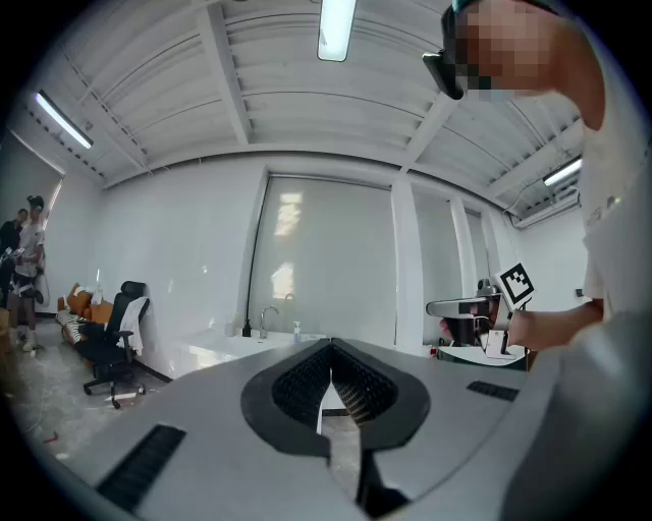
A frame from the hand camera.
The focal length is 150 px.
Q1. Less than 2 feet from the camera: is that where the spot at (258, 245) is?
A1. Nope

Q2. Please determine how far apart the spot at (371, 302) and the spot at (229, 148) are. No need to be exact. Say it as you would aloud.
A2. Eight feet

Q3. Let me check the distance from the spot at (449, 189) to the spot at (386, 145). No need to be exact. Say it as you would aloud.
A3. Four feet

Q4. does the camera sit more than 2 feet from the spot at (386, 145)
A4. Yep

Q5. How far apart are the spot at (262, 148) and the spot at (258, 245) in real space, point to point? No need to be exact. Say it as you would aloud.
A5. Four feet

Q6. camera distance: the spot at (348, 300) less than the spot at (449, 189)?
A6. Yep

Q7. what is distance of the spot at (371, 302) to the camera
No need to be exact. Say it as you would aloud.
A7. Five feet

